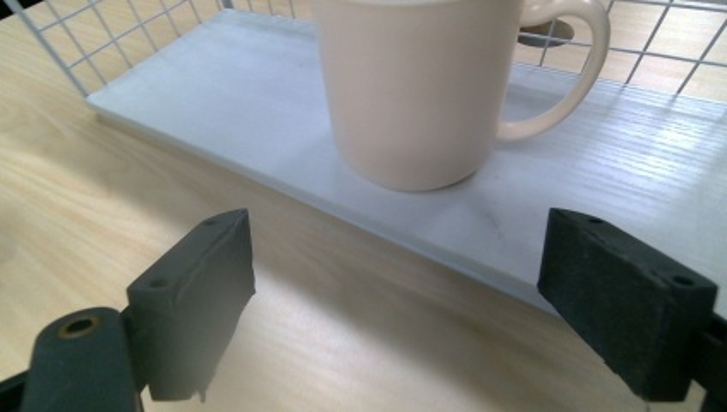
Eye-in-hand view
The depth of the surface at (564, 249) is 9.1 centimeters.
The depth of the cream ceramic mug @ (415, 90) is 13.8 centimeters.
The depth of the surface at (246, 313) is 17.0 centimeters.
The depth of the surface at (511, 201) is 17.5 centimeters.
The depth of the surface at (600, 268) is 8.0 centimeters.
